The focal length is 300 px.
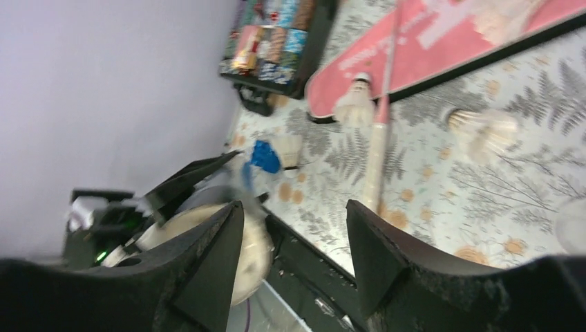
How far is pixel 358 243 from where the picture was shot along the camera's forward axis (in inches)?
4.76

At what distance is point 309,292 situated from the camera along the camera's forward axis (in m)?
0.534

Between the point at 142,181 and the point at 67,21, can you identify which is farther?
the point at 142,181

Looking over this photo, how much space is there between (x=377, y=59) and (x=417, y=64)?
0.234ft

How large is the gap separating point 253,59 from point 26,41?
43.1 centimetres

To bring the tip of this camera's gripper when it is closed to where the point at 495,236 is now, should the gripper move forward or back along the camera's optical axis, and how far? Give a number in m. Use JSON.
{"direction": "forward", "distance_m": 0.196}

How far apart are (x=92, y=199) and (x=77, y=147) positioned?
0.181 m

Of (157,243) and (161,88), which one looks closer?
(157,243)

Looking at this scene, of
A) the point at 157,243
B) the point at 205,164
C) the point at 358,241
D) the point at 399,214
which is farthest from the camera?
the point at 399,214

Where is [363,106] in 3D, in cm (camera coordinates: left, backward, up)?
(-9.9, -43.7, 9.3)

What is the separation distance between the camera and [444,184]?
15.46 inches

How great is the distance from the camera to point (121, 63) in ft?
2.210

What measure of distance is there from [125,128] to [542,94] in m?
0.797

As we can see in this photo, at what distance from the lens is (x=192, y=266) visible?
0.079 m

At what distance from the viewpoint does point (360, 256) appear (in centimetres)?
11.7

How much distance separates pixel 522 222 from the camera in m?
0.328

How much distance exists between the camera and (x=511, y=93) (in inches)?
13.76

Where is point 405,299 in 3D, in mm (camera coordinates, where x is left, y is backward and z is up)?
(-25, -69, -30)

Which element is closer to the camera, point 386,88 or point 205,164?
point 205,164

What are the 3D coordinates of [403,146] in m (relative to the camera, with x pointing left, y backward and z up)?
(-0.160, -0.441, 0.033)

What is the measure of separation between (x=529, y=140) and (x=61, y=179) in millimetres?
876

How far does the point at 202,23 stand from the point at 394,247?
81.1cm

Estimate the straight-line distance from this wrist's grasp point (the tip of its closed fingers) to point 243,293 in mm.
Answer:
74

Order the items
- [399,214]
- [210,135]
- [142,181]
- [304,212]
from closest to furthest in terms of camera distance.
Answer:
1. [399,214]
2. [304,212]
3. [142,181]
4. [210,135]

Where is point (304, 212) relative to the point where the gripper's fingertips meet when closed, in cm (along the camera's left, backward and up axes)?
(-1.7, -42.4, -6.4)

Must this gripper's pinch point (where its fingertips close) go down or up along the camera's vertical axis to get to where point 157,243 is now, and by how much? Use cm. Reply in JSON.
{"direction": "down", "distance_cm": 6.2}

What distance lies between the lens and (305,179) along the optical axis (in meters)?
0.584
